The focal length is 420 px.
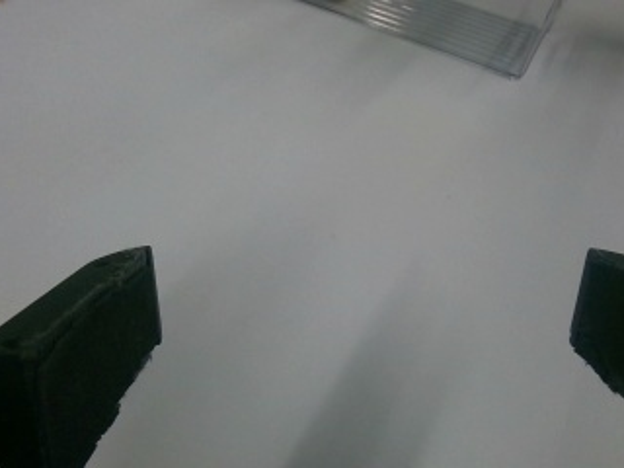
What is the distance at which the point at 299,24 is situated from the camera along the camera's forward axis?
0.347 meters

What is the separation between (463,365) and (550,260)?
0.084m

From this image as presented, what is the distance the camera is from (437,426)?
169 millimetres

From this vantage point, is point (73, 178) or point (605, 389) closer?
point (605, 389)

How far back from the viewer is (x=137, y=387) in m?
0.172

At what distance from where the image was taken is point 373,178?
24.8 centimetres

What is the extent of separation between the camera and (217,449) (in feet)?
0.528

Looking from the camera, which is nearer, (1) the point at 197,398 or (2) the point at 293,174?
(1) the point at 197,398

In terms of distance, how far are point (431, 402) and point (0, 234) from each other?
8.54 inches

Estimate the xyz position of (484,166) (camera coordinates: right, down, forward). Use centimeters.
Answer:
(10.8, -4.2, 26.0)

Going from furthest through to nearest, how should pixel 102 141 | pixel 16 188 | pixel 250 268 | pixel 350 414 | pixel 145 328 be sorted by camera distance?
pixel 102 141 → pixel 16 188 → pixel 250 268 → pixel 350 414 → pixel 145 328

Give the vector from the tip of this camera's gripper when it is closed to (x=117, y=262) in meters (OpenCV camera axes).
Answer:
(-0.050, -0.002, -0.034)

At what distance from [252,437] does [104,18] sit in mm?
329

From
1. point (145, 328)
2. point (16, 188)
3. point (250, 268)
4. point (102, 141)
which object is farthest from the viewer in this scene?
point (102, 141)

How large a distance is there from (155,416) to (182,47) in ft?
0.850

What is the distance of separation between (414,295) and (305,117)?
139mm

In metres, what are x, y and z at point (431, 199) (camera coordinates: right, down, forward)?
(0.069, -0.020, 0.241)

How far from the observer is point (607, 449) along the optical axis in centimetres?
16.7

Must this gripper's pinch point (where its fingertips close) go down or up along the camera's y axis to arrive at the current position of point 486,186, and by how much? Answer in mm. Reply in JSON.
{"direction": "up", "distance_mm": 36}

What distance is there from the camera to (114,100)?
27.5 cm

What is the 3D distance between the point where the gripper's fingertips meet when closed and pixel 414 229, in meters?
0.123

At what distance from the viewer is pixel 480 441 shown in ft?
0.546

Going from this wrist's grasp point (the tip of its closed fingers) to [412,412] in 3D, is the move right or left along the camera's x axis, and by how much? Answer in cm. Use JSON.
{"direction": "right", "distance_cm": 2.7}

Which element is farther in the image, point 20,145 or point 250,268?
point 20,145

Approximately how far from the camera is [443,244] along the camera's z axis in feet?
0.732

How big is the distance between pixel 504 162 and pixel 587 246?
7.1 centimetres

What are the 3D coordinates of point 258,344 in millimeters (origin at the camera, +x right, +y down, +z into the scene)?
(-23, 48, 186)
